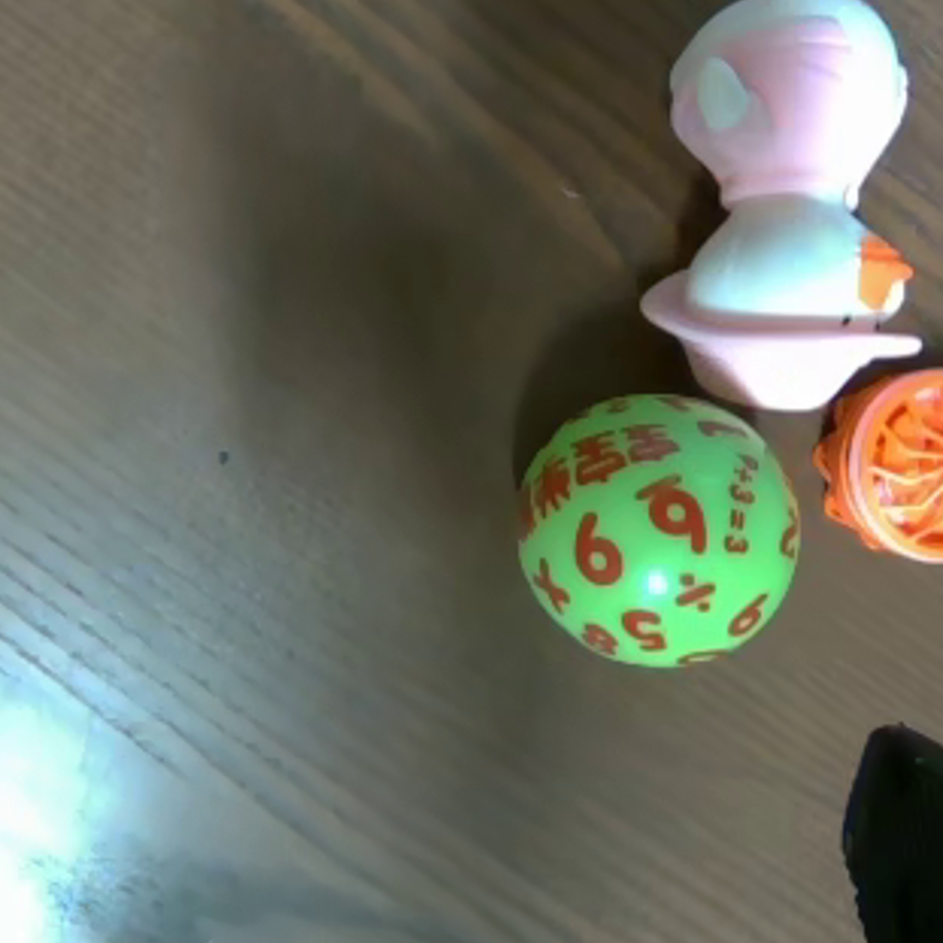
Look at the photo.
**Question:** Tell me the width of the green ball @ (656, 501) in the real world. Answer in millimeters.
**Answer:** Somewhere near 61 mm.

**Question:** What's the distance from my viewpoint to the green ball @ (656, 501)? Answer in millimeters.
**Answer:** The green ball @ (656, 501) sits about 211 mm away.

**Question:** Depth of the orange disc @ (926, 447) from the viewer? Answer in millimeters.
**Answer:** Its depth is about 261 mm.

